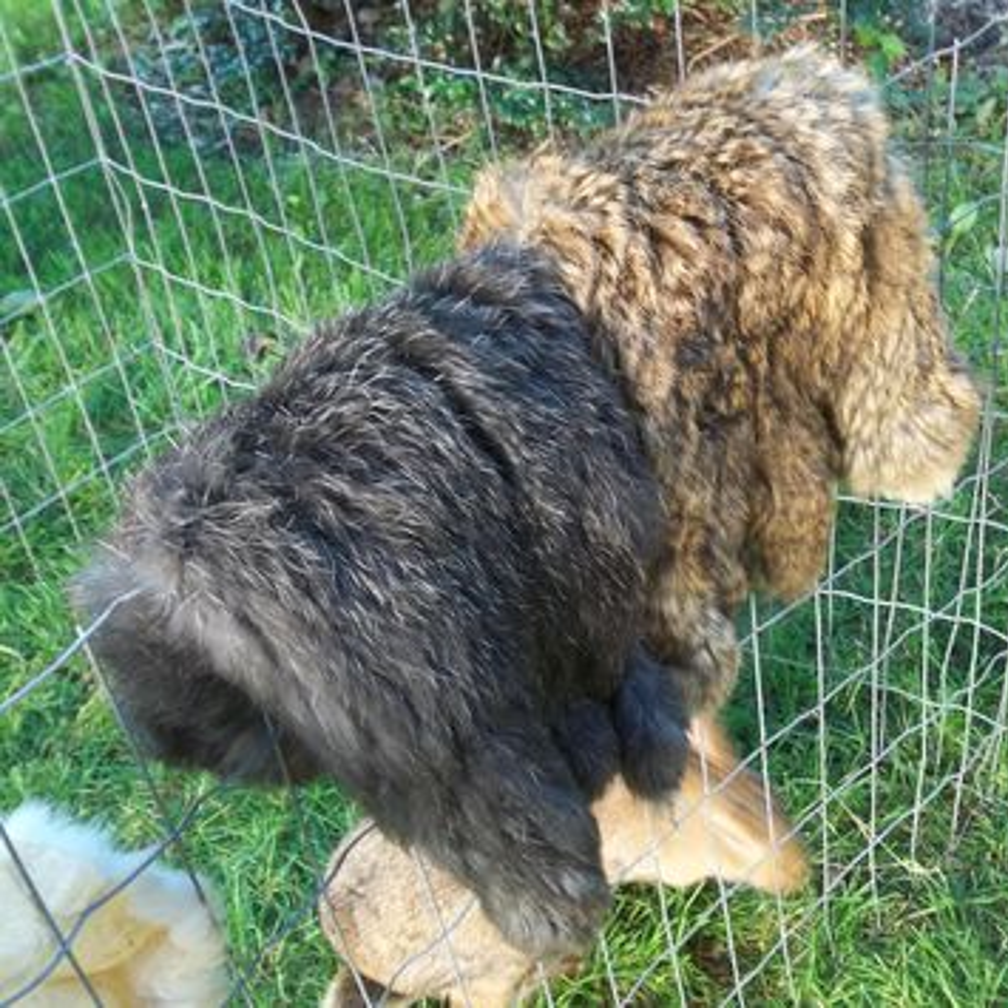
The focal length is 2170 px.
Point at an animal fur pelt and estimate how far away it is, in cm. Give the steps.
Pixel: (415, 586)
Edges: (319, 330), (540, 949)
Apparent size = sqrt((540 - 319)**2 + (949 - 330)**2) = 657 px
Real size ~ 48.5 cm
Depth = focal length * real size / apparent size = 2170 * 48.5 / 657 = 160.2 cm
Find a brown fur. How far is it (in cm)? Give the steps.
Pixel: (753, 322)
Edges: (708, 72), (719, 702)
Apparent size = sqrt((719 - 708)**2 + (702 - 72)**2) = 630 px
Real size ~ 51.5 cm
Depth = focal length * real size / apparent size = 2170 * 51.5 / 630 = 177.4 cm
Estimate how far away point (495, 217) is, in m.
1.779
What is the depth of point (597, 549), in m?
1.679
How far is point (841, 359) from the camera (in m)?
1.845
